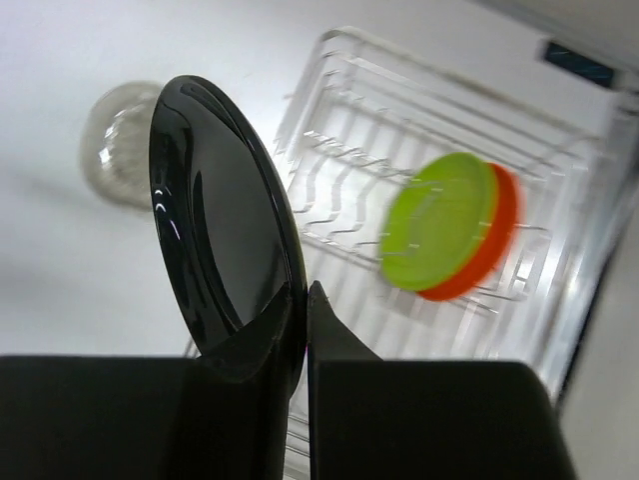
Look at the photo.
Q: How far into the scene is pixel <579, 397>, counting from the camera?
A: About 49.4 cm from the camera.
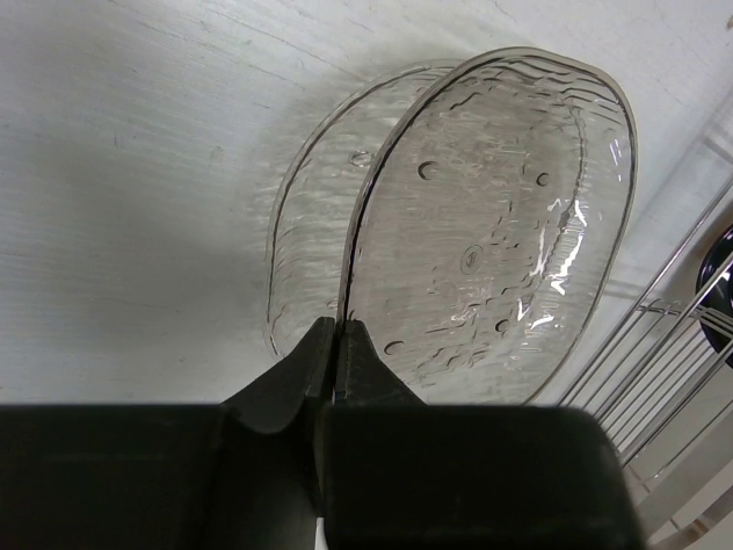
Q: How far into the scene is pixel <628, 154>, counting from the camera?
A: About 17.5 cm from the camera.
